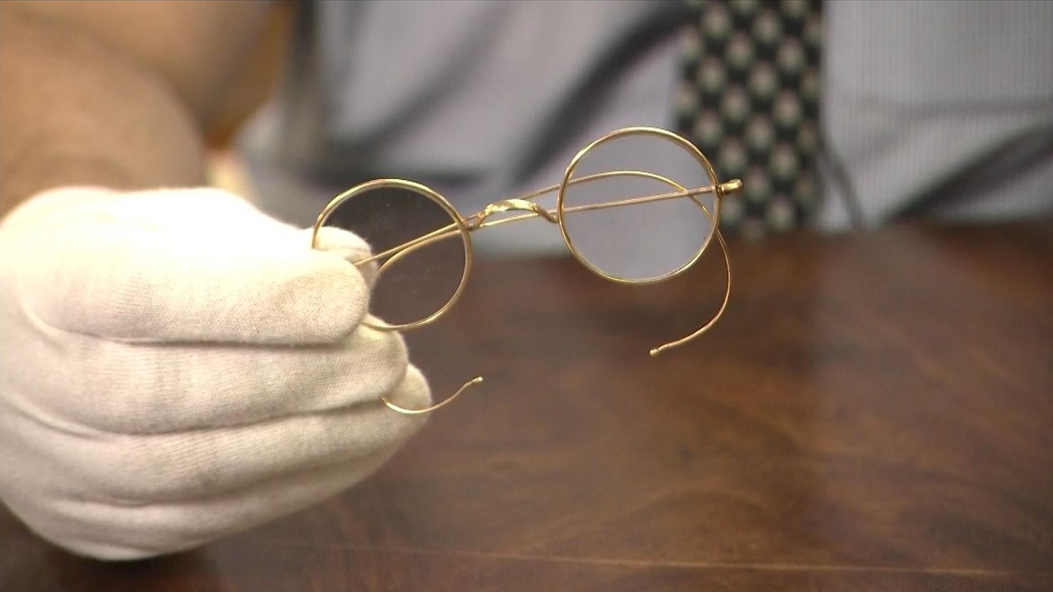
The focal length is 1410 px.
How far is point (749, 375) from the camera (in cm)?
44.3
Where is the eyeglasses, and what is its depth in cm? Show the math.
Position in the image: (587, 219)
Edges: (315, 248), (742, 187)
Apparent span = √((742 - 315)² + (248 - 187)²) = 431 px
True span ≈ 12.3 cm
Depth = focal length · true span / apparent span = 1410 · 12.3 / 431 = 40.2 cm
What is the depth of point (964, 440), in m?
0.40
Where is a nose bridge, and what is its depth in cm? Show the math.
Position in the image: (516, 208)
Edges: (484, 208), (555, 215)
Apparent span = √((555 - 484)² + (215 - 208)²) = 71 px
True span ≈ 1.8 cm
Depth = focal length · true span / apparent span = 1410 · 1.8 / 71 = 35.7 cm
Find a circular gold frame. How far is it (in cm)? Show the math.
Position in the image: (429, 196)
Edges: (357, 185), (458, 299)
Apparent span = √((458 - 357)² + (299 - 185)²) = 152 px
True span ≈ 3.8 cm
Depth = focal length · true span / apparent span = 1410 · 3.8 / 152 = 35.2 cm
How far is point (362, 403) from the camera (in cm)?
34.9
